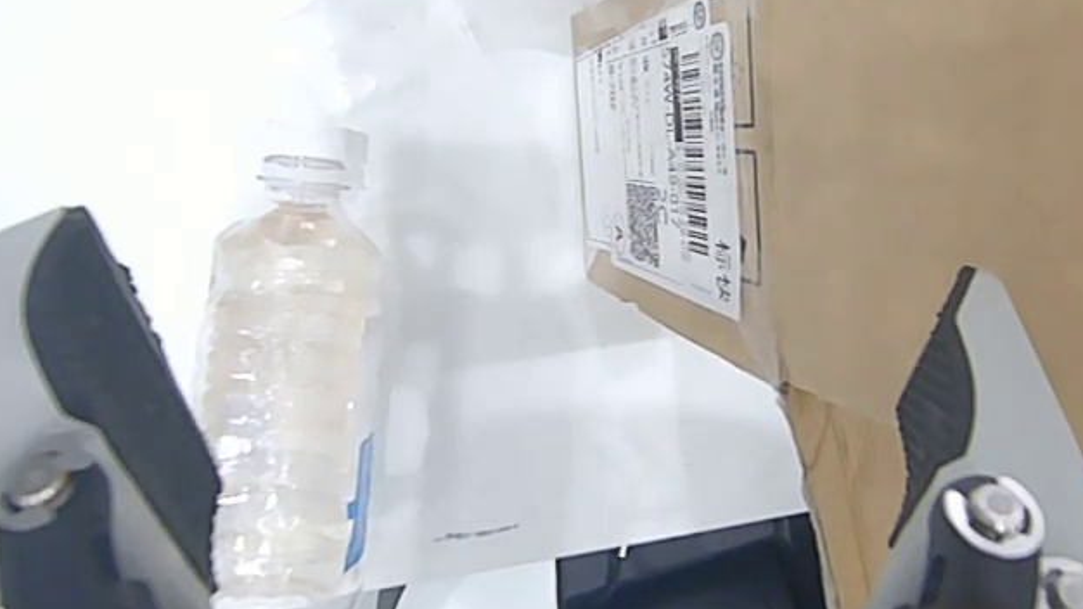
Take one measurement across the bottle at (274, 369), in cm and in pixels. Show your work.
True size ≈ 6.5 cm
Edge pixels: (201, 367), (377, 374)
Size in pixels = sqrt((377 - 201)^2 + (374 - 367)^2) = 176 px
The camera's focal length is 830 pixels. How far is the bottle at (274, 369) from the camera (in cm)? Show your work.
Depth = focal length * true size / size in pixels = 830 * 6.5 / 176 = 30.7 cm
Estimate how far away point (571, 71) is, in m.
0.34
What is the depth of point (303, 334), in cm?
29.4
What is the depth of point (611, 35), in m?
0.28
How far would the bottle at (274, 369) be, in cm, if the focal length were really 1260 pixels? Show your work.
Depth = focal length * true size / size in pixels = 1260 * 6.5 / 176 = 46.5 cm
